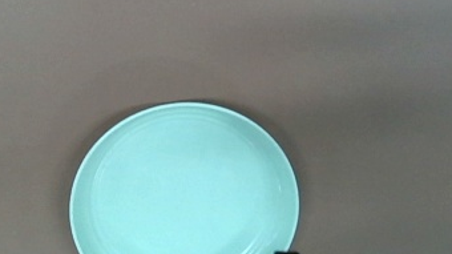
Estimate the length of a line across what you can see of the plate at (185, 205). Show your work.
Real size ≈ 19.7 cm
Opposite edges: (69, 207), (298, 207)
Apparent size = 298 − 69 = 229 px
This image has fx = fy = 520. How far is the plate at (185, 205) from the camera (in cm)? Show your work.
Depth = focal length × real size / apparent size = 520 × 19.7 / 229 = 44.7 cm
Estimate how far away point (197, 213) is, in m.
0.465
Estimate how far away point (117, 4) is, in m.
0.425
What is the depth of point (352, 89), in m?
0.448
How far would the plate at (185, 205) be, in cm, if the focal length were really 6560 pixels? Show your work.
Depth = focal length × real size / apparent size = 6560 × 19.7 / 229 = 564.3 cm
